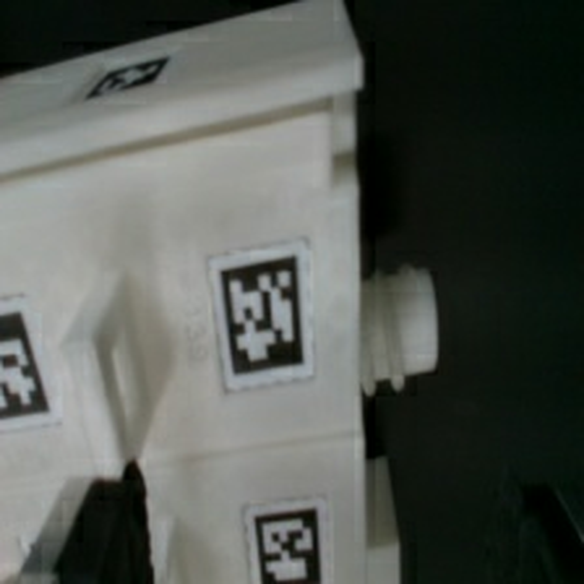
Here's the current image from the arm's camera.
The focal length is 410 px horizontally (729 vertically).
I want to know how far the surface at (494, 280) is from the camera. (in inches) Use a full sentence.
The surface at (494, 280) sits 6.6 in from the camera.
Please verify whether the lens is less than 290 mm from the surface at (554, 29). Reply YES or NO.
YES
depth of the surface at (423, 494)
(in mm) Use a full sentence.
The surface at (423, 494) lies at roughly 201 mm from the camera.
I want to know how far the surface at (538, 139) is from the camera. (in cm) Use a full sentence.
The distance between the lens and the surface at (538, 139) is 15.2 cm.
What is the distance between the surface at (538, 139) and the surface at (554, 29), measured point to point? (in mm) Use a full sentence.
From the surface at (538, 139) to the surface at (554, 29) it is 22 mm.
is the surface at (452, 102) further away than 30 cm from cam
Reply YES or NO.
NO
